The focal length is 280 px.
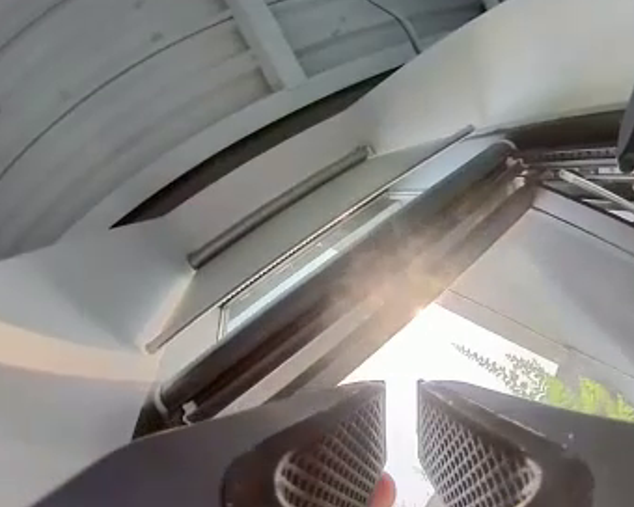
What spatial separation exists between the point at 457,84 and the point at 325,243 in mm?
450

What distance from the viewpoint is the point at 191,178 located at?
1.125 meters

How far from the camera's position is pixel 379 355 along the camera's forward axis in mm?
373

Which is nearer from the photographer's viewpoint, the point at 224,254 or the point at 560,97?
the point at 560,97

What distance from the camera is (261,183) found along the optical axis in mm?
995

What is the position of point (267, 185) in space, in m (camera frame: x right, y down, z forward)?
(-0.176, -0.234, 0.998)

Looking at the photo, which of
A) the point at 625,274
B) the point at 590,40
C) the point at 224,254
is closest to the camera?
the point at 590,40

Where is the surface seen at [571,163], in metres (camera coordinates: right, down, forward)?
(0.384, -0.145, 0.304)

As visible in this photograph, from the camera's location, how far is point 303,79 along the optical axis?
1075mm

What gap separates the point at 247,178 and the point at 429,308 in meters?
0.800

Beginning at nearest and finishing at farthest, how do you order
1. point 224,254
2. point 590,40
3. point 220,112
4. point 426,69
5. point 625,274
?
point 590,40
point 625,274
point 426,69
point 224,254
point 220,112

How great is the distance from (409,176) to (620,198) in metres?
0.370

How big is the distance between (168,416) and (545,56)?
75.7 centimetres

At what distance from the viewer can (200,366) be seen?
14.48 inches

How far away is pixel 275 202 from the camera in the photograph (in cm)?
98.9

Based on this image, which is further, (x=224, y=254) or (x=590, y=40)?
(x=224, y=254)

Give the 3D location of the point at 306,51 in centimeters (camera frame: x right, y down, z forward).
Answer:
(-10.4, -97.1, 122.2)

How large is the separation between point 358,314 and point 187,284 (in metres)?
0.611

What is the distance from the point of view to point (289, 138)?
0.998m

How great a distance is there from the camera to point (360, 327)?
0.368m

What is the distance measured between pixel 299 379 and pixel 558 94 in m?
0.594

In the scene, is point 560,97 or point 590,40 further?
point 560,97

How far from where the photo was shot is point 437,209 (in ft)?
1.303
